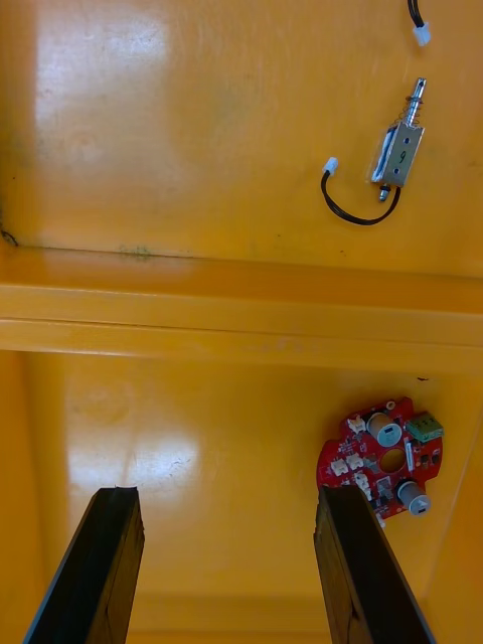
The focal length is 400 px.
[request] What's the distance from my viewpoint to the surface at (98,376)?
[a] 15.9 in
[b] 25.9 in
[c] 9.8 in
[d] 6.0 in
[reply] c
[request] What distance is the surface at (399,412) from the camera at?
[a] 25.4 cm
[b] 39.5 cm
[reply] a
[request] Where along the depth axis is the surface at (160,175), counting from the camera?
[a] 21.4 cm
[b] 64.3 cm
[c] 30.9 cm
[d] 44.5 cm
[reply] a
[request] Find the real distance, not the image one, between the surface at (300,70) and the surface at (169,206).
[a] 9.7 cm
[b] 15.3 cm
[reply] a
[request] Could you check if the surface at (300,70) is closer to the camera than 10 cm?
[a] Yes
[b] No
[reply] b
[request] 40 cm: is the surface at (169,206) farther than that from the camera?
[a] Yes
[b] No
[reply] b
